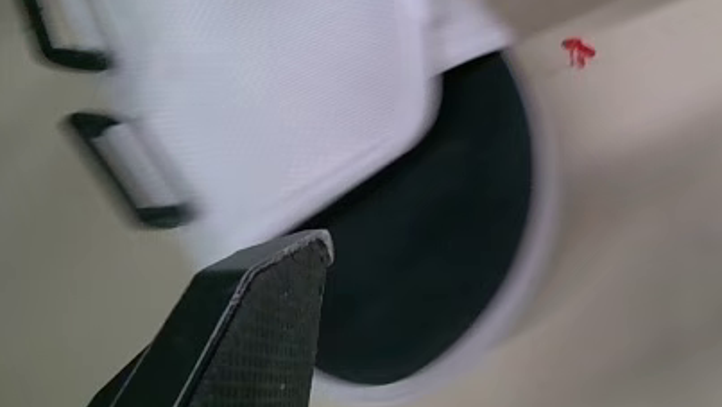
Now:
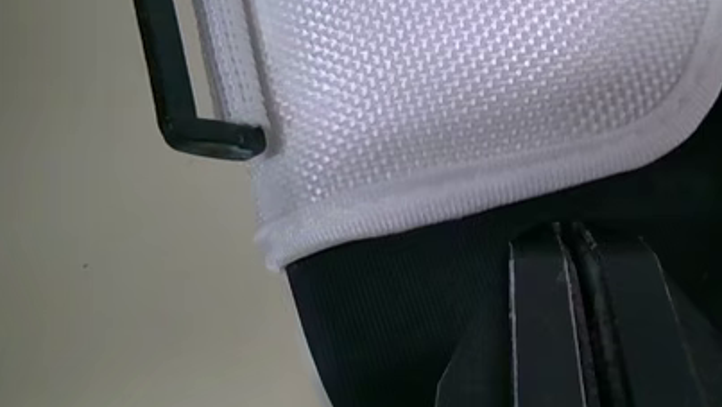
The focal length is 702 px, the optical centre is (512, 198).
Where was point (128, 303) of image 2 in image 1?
[49, 390]
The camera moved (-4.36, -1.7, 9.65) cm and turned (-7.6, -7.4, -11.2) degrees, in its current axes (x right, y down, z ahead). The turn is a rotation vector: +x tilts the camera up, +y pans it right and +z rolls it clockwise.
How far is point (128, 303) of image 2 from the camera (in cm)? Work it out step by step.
Same point in image 1: (49, 390)
Lens distortion: small
Without the rotation = (49, 390) rotated by (7.6, 7.4, 11.2) degrees = (159, 207)
Disparity in y = 207 - 303 = -96 px
Pixels from centre = 207 - 198 = 9 px
Depth = (focal length × move down - pixels from centre × move ahead) / disparity = (702 × (-1.7) - 9 × 9.65) / (-96) = (-1193.4 - 86.85) / (-96) = -1280.25 / (-96) = 13.3 cm
